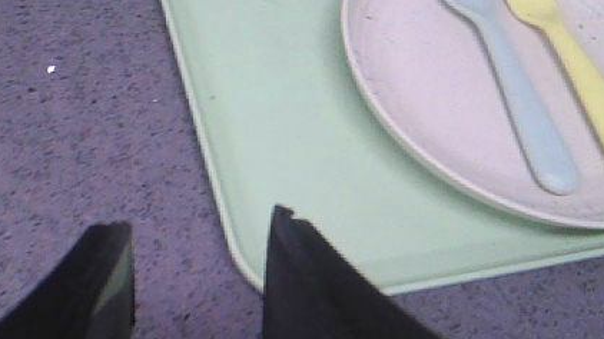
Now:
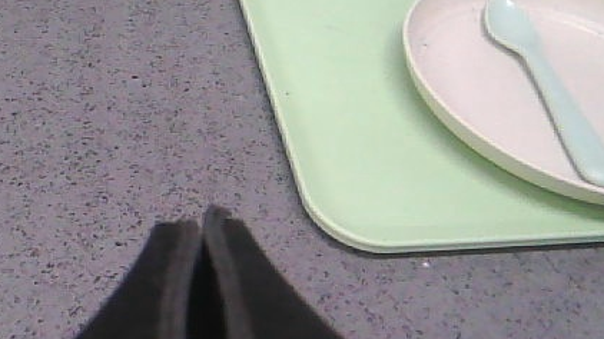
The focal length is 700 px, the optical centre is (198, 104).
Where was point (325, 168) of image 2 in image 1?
[256, 196]
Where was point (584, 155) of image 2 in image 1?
[540, 154]
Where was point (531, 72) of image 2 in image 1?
[486, 42]
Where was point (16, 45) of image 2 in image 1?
out of view
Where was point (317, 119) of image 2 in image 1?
[246, 129]
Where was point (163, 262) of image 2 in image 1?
on the gripper
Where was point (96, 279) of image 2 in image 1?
out of view
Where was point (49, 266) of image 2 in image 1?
out of view
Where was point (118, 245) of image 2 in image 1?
hidden
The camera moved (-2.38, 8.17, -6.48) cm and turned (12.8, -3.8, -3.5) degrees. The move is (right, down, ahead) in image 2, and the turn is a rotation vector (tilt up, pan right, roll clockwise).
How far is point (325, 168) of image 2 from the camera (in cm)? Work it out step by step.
In image 1: (256, 196)
Lens distortion: small
With the camera's turn undone = (256, 196) rotated by (-12.8, 3.8, 3.5) degrees = (297, 369)
Disparity in y = 369 - 168 = 201 px
Pixels from centre = 369 - 104 = 265 px
Depth = (focal length * move down - pixels from centre * move ahead) / disparity = (700 * 8.17 - 265 * (-6.48)) / 201 = (5719 - (-1717.2)) / 201 = 7436.2 / 201 = 37.0 cm
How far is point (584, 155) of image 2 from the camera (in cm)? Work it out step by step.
In image 1: (540, 154)
Lens distortion: small
With the camera's turn undone = (540, 154) rotated by (-12.8, 3.8, 3.5) degrees = (609, 346)
Disparity in y = 346 - 155 = 191 px
Pixels from centre = 346 - 104 = 242 px
Depth = (focal length * move down - pixels from centre * move ahead) / disparity = (700 * 8.17 - 242 * (-6.48)) / 191 = (5719 - (-1568.16)) / 191 = 7287.16 / 191 = 38.2 cm
